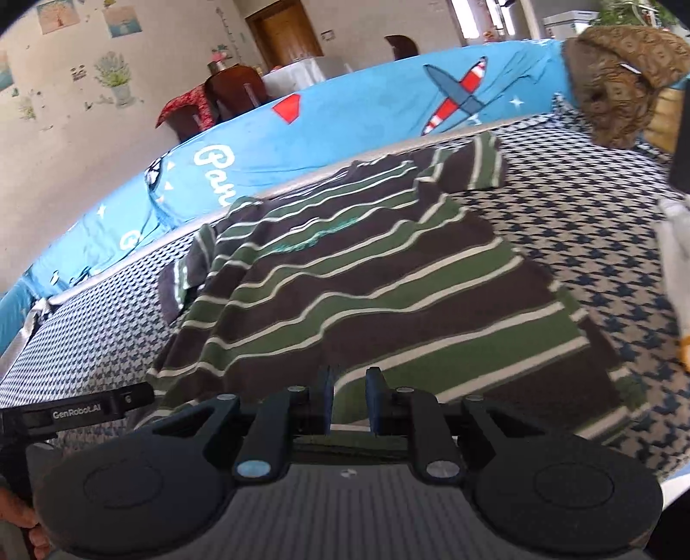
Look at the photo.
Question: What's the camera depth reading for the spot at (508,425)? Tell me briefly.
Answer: About 7.2 cm.

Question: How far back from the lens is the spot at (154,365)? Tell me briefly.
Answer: Approximately 27.2 cm.

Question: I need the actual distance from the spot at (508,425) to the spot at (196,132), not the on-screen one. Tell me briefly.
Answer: They're about 209.4 cm apart.

